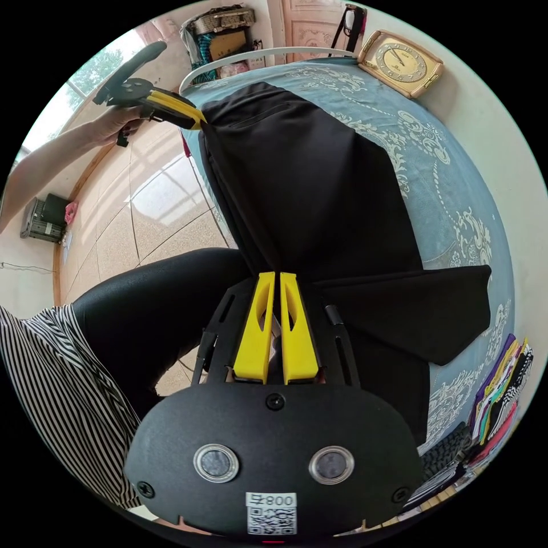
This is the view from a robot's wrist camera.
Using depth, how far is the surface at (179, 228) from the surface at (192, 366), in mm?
878 millimetres or so.
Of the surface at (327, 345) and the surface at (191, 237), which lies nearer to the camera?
The nearer one is the surface at (327, 345).
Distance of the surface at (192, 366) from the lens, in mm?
The camera is 834 millimetres from the surface at (192, 366).
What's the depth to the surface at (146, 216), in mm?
It's roughly 902 millimetres from the lens.
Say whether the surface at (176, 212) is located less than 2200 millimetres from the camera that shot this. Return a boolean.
True
